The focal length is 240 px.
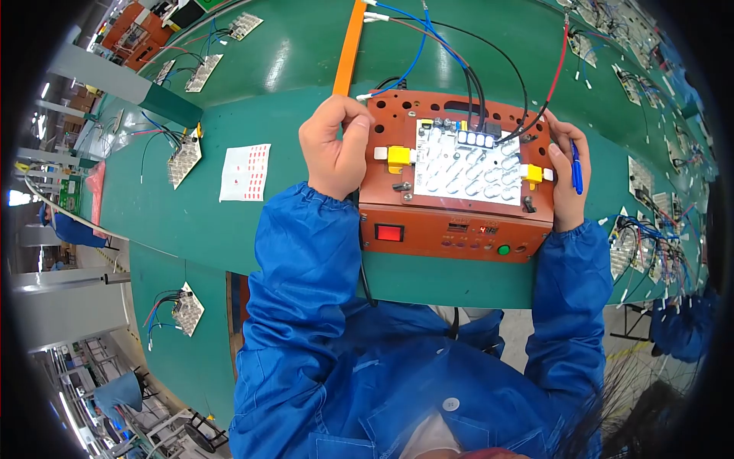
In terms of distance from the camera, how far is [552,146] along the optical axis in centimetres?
19.7

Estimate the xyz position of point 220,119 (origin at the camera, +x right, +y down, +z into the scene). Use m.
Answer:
(-0.313, -0.244, 0.382)

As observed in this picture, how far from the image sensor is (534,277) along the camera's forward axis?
0.977ft

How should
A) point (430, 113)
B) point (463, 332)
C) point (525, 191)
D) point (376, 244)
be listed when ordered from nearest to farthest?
point (525, 191), point (430, 113), point (376, 244), point (463, 332)

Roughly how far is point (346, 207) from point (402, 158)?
83mm

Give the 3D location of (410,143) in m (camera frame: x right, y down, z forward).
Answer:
(0.049, -0.106, 0.256)

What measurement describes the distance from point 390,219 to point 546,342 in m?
0.34

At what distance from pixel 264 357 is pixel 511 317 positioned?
1.21 metres

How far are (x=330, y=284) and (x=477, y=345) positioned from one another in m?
0.38

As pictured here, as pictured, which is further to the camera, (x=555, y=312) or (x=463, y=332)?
(x=463, y=332)

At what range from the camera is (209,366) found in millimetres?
426

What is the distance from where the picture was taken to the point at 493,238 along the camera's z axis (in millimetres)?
271

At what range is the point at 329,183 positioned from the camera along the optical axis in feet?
0.78

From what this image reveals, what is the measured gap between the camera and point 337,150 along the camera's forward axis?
0.22m

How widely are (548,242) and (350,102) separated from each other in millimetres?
310

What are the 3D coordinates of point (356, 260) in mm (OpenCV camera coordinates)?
(-15, 33, 293)

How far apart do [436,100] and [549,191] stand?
0.19m

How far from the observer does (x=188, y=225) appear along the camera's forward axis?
0.40m

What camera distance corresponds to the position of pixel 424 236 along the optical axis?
287mm

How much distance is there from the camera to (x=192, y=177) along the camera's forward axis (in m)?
0.39

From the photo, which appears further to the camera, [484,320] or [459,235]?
[484,320]

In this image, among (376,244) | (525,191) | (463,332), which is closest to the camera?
(525,191)
